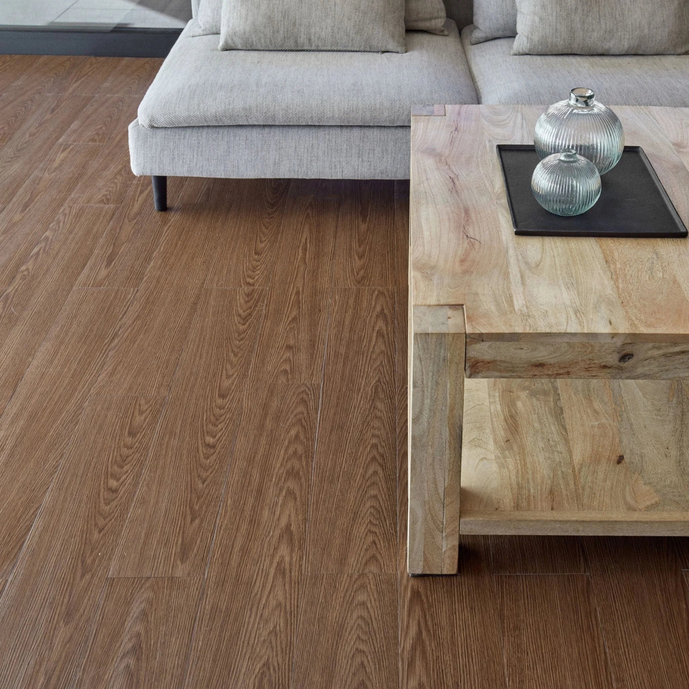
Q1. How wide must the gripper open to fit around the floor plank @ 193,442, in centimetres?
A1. Approximately 16 cm

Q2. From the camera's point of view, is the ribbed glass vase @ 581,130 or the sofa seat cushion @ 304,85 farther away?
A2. The sofa seat cushion

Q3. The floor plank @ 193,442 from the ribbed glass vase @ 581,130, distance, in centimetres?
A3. Approximately 103 cm

